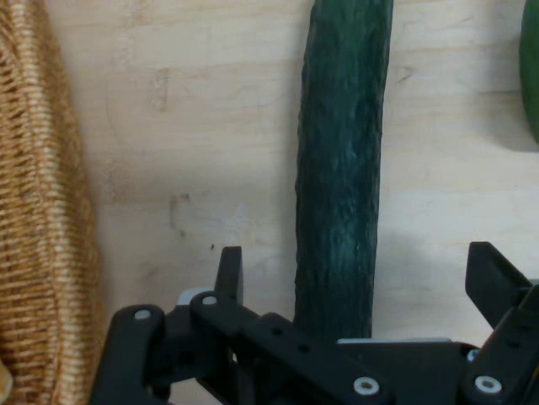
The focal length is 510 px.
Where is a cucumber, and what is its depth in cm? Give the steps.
Position in the image: (347, 54)
Edge pixels: (297, 166), (379, 172)
Size in the image = sqrt((379 - 297)^2 + (172 - 166)^2) = 82 px
Actual size: about 3.5 cm
Distance = focal length * actual size / size in the image = 510 * 3.5 / 82 = 21.8 cm
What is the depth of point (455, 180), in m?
0.24
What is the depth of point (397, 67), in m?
0.25
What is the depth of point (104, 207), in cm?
26.3
